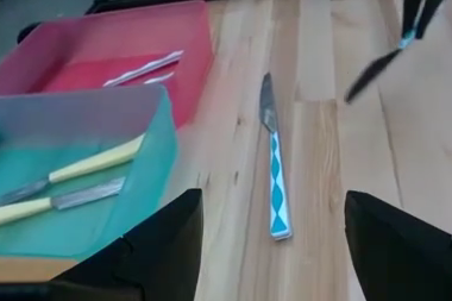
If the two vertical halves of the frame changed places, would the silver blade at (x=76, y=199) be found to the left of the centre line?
No.
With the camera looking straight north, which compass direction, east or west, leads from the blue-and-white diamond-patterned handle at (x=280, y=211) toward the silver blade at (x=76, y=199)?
West.
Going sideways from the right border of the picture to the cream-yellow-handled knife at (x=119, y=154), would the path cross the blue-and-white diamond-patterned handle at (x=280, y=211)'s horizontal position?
Yes.
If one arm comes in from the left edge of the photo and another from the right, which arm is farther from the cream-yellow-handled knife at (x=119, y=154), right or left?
Right.
